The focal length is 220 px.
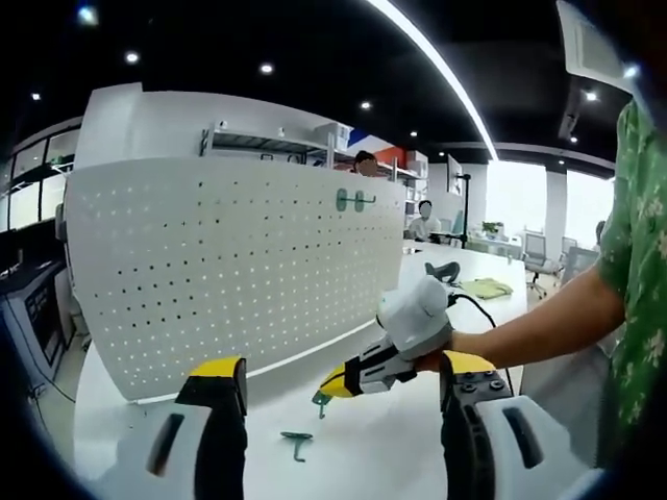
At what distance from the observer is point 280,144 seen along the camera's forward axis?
92.15 inches

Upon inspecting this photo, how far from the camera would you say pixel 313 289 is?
41.4cm

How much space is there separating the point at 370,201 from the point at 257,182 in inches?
10.14

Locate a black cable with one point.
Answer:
[479,313]

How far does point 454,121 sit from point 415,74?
176.9cm

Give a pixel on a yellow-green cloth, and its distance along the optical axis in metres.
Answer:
(489, 289), 0.791 metres

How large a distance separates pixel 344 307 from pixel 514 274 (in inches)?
47.04

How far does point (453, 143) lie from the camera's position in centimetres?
431.0

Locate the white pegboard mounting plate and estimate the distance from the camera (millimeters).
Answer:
[229,272], 297 millimeters

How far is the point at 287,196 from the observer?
33.8cm

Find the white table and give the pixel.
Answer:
(364, 458)

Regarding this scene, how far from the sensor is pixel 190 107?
5.694ft

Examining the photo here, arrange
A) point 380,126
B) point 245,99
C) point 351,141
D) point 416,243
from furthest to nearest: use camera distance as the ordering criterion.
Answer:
1. point 380,126
2. point 351,141
3. point 245,99
4. point 416,243

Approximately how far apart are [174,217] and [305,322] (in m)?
0.303

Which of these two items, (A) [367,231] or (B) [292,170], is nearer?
(B) [292,170]

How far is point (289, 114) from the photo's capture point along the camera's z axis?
8.830 ft

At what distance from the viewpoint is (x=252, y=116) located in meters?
2.334

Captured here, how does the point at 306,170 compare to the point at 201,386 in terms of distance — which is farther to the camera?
the point at 306,170

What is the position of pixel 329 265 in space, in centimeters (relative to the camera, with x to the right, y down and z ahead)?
(-1.8, 1.9, 43.2)

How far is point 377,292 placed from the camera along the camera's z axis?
568 millimetres

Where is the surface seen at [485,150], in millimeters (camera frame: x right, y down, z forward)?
(3647, -2614, 4150)
